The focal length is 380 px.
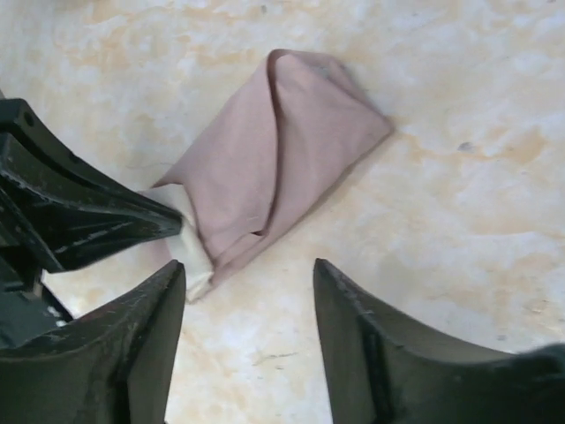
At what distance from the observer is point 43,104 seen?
14.03 inches

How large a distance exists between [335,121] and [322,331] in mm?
144

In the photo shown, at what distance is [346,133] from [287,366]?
150mm

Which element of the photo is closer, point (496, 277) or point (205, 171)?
point (496, 277)

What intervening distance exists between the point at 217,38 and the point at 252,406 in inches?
10.32

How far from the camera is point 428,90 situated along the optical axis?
0.224 metres

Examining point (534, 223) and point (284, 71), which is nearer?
point (534, 223)

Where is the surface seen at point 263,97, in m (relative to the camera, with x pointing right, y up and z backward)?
(-0.013, 0.075, -0.251)

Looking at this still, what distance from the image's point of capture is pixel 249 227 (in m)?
0.251

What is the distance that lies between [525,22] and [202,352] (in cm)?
27.9

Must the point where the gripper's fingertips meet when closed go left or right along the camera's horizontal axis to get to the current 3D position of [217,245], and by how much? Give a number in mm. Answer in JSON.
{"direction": "left", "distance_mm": 32}

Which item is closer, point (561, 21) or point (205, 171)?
point (561, 21)

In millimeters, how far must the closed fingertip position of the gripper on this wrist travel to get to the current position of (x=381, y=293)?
107

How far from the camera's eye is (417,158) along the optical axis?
22.3 centimetres

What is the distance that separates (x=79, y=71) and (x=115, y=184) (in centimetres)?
17.8

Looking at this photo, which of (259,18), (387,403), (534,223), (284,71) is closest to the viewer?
(387,403)

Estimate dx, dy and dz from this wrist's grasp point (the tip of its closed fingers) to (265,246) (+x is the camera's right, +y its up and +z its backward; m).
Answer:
(0.001, -0.002, -0.104)

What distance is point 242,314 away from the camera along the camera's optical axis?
10.14 inches

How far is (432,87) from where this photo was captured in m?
0.223

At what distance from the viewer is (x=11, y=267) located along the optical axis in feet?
0.657

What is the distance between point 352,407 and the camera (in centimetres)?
9.2

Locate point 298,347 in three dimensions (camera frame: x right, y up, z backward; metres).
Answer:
(0.010, -0.085, -0.241)

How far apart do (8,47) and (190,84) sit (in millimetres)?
254

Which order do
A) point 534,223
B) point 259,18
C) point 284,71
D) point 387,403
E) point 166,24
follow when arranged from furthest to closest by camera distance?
point 166,24 → point 259,18 → point 284,71 → point 534,223 → point 387,403

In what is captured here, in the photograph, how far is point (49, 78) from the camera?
0.355 m

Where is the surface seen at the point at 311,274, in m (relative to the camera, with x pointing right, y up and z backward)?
(0.018, -0.039, -0.241)

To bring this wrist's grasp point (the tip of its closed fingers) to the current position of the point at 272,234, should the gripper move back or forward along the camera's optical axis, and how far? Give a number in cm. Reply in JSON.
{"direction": "forward", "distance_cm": 10.1}
